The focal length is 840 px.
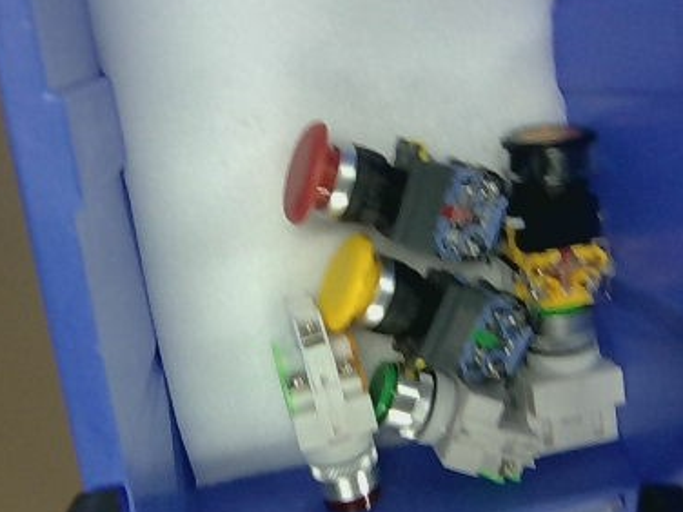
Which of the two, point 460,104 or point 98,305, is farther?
point 460,104

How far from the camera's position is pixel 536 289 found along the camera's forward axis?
12.30 inches

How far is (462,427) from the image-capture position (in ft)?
1.040

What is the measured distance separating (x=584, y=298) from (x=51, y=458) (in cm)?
23.2

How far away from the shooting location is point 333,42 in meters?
0.321

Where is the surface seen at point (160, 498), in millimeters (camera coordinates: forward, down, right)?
(277, 79, -59)

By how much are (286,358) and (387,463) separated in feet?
0.218

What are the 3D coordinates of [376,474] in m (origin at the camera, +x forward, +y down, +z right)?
(0.327, 0.083, 0.013)

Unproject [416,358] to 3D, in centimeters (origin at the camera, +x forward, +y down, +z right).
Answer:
(31.8, 3.8, 2.8)

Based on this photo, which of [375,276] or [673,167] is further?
[375,276]

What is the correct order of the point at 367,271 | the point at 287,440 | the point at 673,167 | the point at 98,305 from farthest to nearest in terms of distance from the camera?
1. the point at 287,440
2. the point at 367,271
3. the point at 673,167
4. the point at 98,305

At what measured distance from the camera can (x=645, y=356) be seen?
304mm

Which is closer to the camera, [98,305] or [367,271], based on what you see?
[98,305]

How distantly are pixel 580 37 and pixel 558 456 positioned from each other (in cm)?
16.3

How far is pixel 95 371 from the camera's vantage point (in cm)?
22.7

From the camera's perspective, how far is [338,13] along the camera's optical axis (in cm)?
31.8

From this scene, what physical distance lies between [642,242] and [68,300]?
0.625 ft

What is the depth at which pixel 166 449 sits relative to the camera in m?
0.304

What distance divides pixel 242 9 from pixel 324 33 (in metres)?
0.033

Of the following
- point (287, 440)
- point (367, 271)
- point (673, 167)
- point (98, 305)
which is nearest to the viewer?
point (98, 305)

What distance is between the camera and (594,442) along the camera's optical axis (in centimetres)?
33.9

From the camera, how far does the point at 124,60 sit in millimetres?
310

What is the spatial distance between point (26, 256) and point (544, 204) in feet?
0.681
